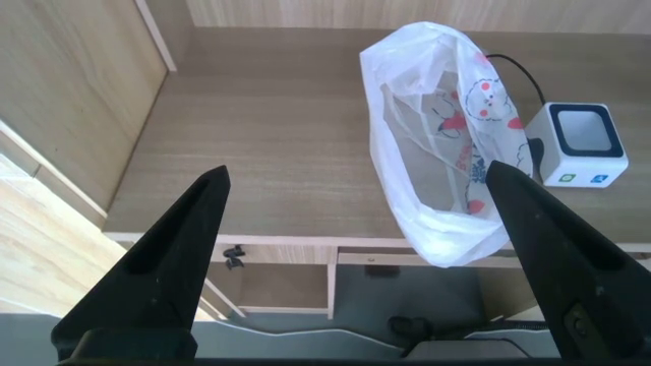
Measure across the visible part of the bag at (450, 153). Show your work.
Actual size ≈ 33.9 cm
Edges: (403, 26), (488, 254)
Size in pixels = √((488 - 403)² + (254 - 26)²) = 243 px
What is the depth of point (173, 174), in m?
0.50
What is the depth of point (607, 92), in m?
0.61
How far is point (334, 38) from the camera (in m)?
0.69
